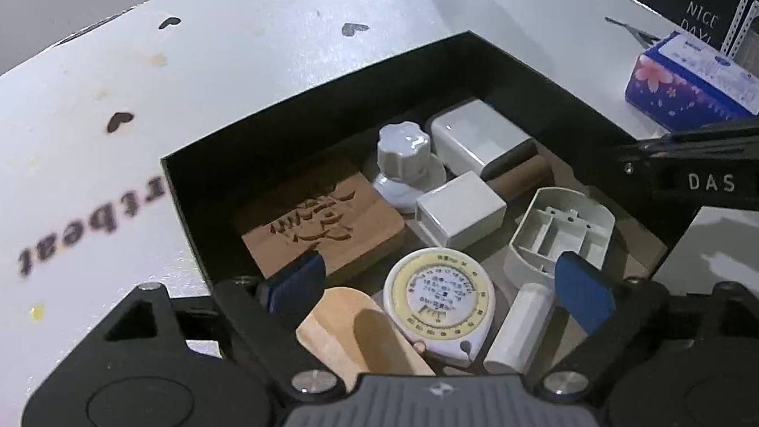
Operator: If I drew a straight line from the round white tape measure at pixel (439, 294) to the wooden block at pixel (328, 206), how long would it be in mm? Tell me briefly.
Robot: Looks like 72 millimetres.
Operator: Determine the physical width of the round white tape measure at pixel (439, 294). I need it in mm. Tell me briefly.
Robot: Around 51 millimetres, I'd say.
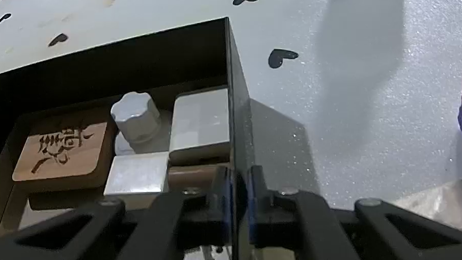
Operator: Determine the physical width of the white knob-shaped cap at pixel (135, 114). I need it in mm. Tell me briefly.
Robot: Around 27 millimetres, I'd say.
